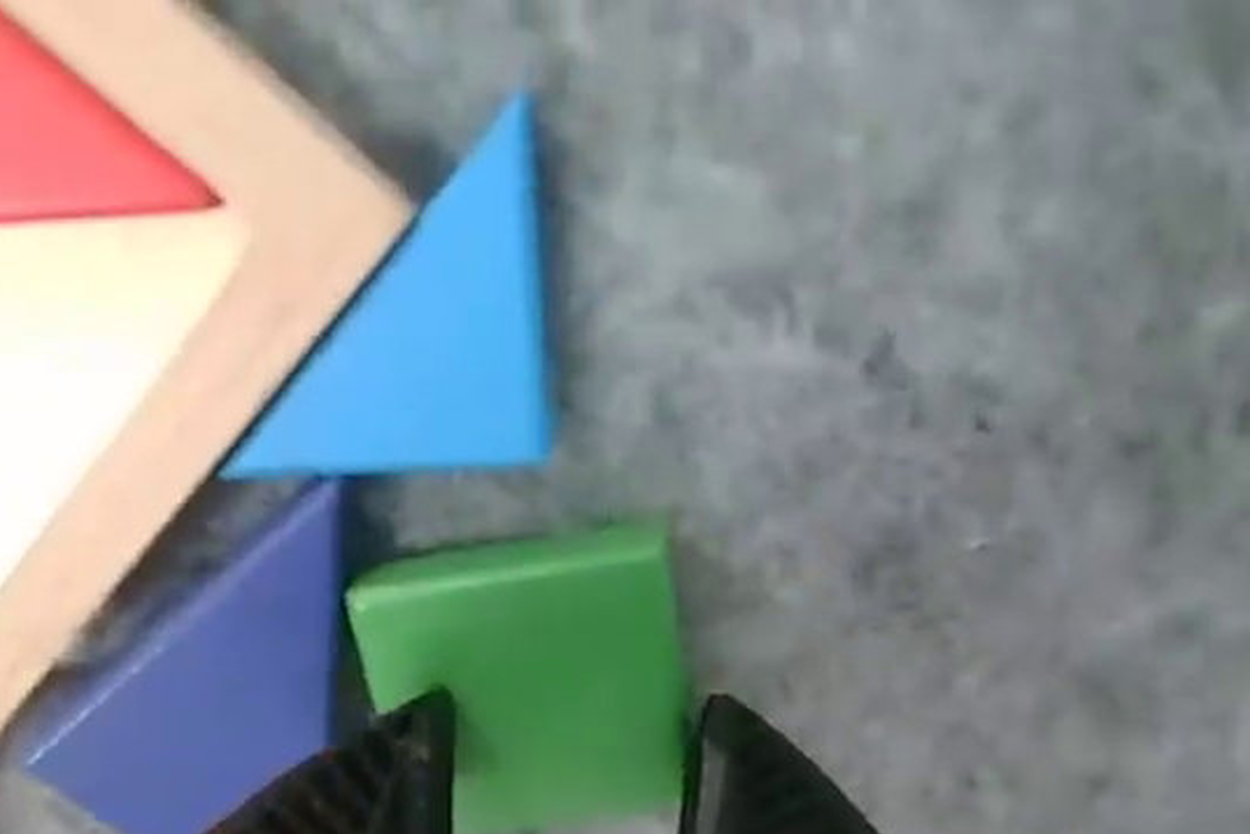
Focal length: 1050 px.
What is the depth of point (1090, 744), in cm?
12.7
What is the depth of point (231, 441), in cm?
10.6
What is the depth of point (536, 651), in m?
0.115
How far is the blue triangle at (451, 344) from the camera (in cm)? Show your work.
Actual size ≈ 2.2 cm
Edges: (371, 282), (553, 423)
Apparent size = √((553 − 371)² + (423 − 282)²) = 230 px
Depth = focal length × actual size ÷ apparent size = 1050 × 2.2 ÷ 230 = 10.0 cm
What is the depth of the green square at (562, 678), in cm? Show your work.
Actual size ≈ 3.4 cm
Edges: (374, 705), (680, 662)
Apparent size = √((680 − 374)² + (705 − 662)²) = 309 px
Depth = focal length × actual size ÷ apparent size = 1050 × 3.4 ÷ 309 = 11.6 cm
